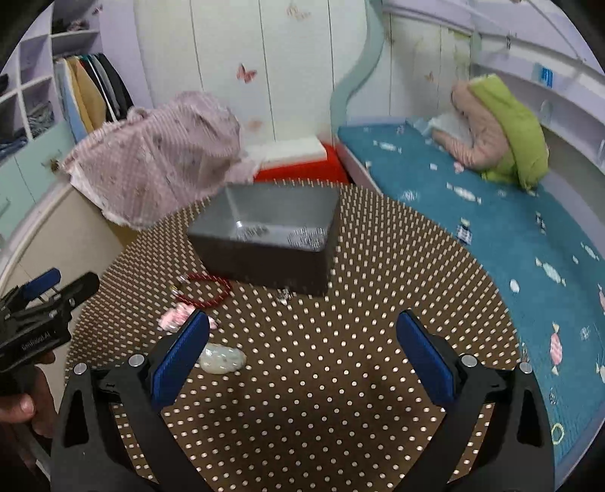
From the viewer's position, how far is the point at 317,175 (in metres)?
1.24

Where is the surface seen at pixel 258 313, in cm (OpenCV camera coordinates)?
(-4.3, 6.5, 21.9)

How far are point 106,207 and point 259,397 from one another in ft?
3.26

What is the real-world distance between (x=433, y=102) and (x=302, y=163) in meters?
1.13

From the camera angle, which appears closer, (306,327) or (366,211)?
(306,327)

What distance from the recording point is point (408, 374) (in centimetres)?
15.9

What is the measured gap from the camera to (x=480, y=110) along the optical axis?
2.476 feet

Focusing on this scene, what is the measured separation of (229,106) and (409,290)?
1.44m

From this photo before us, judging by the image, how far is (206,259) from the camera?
0.23 meters

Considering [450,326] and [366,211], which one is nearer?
[450,326]

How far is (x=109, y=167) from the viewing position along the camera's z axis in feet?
2.01

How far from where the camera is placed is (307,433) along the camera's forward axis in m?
0.14

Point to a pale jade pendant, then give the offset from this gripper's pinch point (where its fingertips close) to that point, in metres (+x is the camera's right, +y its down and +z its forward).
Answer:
[223, 358], offset (-0.070, 0.061, 0.050)

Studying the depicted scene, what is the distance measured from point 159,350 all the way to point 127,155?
84.9 centimetres

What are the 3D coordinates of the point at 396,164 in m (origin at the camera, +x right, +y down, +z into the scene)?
(0.441, -0.386, 0.980)

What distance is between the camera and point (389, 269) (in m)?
0.24

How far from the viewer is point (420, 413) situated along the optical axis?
0.436 feet

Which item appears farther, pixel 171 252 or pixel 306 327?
pixel 171 252
